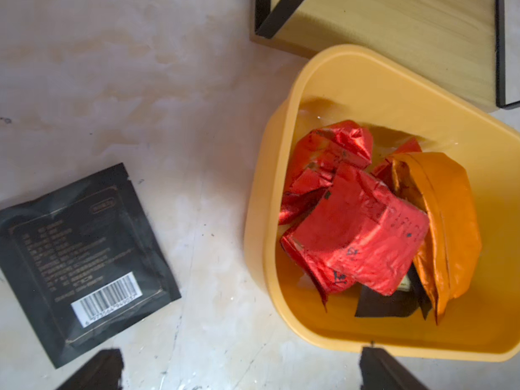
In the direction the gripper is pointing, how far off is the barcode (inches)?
2.7

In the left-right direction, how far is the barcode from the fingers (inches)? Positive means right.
-2.8

